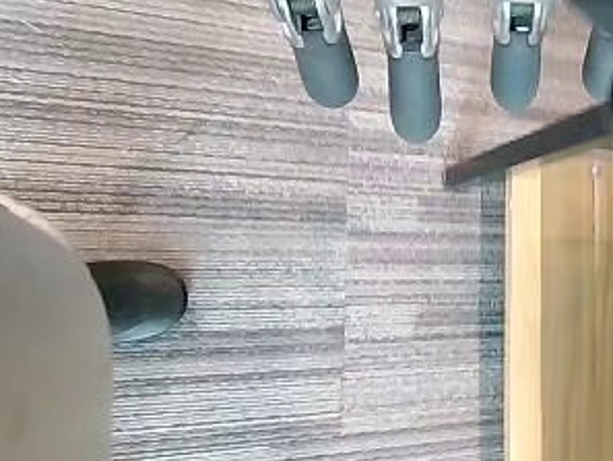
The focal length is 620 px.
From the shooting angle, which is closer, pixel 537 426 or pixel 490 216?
pixel 537 426

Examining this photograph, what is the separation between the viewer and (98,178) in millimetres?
549

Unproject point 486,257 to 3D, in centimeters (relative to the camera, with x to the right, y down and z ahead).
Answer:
(18.1, 2.8, 60.9)

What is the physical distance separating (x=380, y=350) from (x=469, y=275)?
0.115 metres

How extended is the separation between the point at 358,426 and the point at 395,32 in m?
0.479

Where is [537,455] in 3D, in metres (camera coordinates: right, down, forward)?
(0.193, 0.191, 0.500)

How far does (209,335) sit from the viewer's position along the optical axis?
559mm

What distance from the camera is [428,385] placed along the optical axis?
59.2 centimetres

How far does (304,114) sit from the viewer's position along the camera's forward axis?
1.906ft

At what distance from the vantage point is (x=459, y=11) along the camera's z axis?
0.616 metres

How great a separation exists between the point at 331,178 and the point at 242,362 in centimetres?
18.0

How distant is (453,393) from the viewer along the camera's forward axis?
23.46 inches

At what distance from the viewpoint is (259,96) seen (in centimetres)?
57.5

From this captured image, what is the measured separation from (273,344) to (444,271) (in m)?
0.175

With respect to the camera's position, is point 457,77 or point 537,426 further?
point 457,77

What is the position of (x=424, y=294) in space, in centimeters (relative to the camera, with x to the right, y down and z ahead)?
(11.4, 6.2, 59.6)

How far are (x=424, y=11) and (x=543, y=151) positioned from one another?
1.030ft

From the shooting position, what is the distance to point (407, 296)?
1.944 feet

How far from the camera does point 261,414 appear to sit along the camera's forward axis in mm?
564
